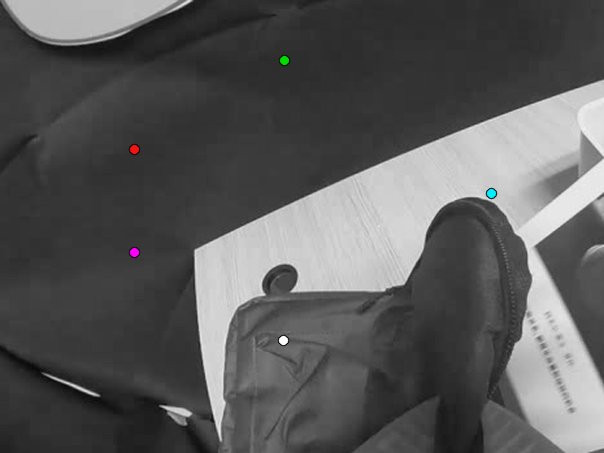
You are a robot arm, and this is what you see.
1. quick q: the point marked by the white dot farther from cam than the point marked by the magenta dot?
No
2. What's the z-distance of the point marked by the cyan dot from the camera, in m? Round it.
The depth is 0.54 meters.
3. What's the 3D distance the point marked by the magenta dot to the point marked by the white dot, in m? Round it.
About 0.39 meters apart.
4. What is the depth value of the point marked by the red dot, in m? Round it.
Looks like 0.52 meters.
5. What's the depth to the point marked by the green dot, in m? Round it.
Depth: 0.46 meters.
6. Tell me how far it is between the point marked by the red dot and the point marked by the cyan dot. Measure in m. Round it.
Just about 0.50 meters.
